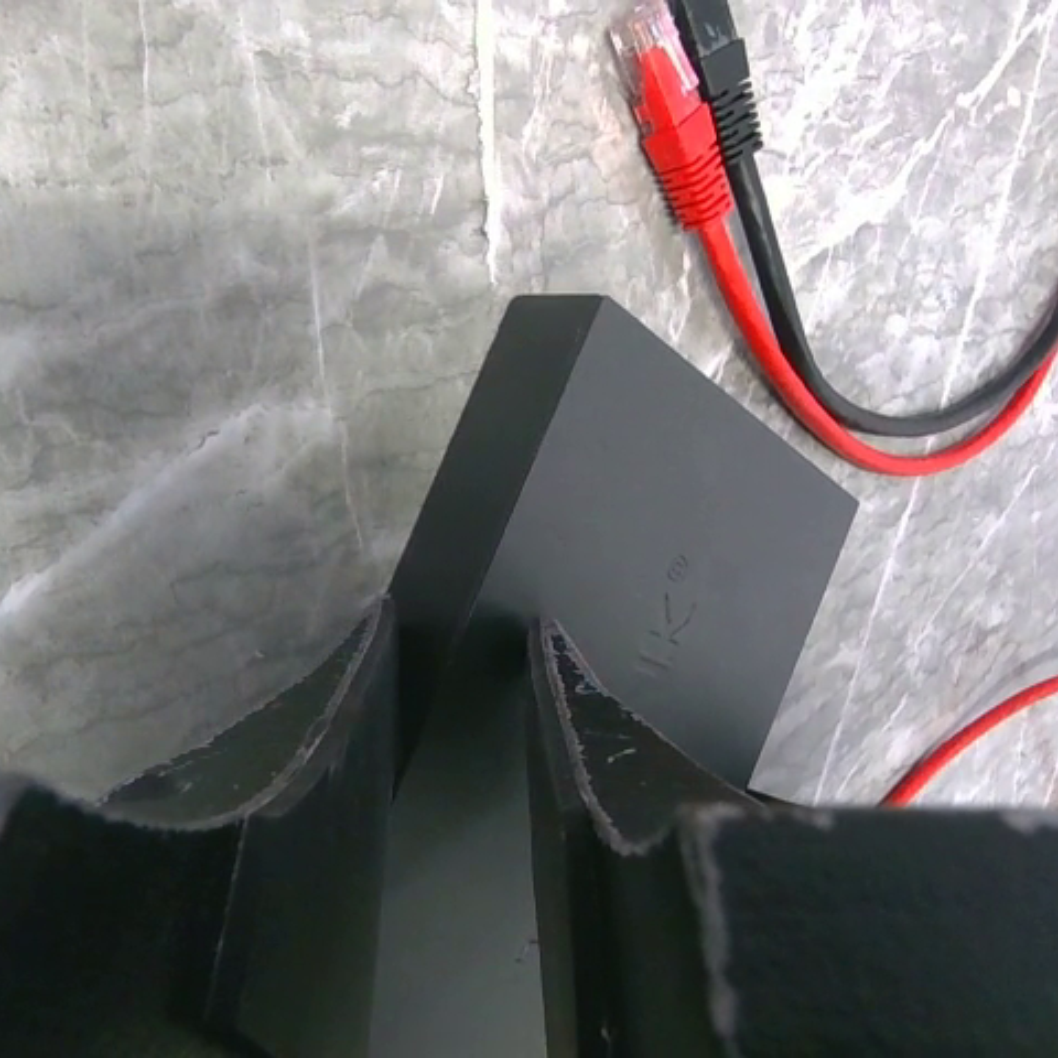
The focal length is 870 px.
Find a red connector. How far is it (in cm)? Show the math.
Position in the image: (673, 115)
Opposite edges: (639, 125), (707, 105)
Size in pixels = √((707 − 639)² + (125 − 105)²) = 71 px
Real size ≈ 1.4 cm
Distance from the camera = focal length × real size / size in pixels = 870 × 1.4 / 71 = 17.2 cm
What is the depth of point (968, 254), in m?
0.26
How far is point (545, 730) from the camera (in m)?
0.10
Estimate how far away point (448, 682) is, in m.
0.14
